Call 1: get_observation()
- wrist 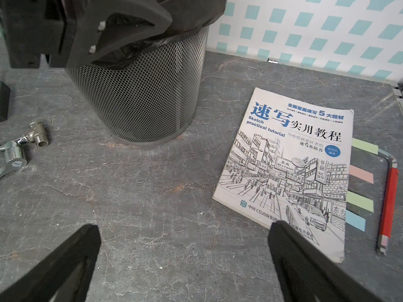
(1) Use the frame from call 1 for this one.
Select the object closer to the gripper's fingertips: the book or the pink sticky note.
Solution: book
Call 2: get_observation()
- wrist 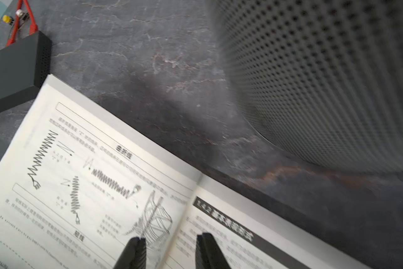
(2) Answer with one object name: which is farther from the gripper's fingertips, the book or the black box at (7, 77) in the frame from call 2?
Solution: black box
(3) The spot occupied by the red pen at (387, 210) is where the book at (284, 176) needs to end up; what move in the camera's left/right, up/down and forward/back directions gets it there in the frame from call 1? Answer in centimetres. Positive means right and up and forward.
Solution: [+14.9, -4.4, -4.0]
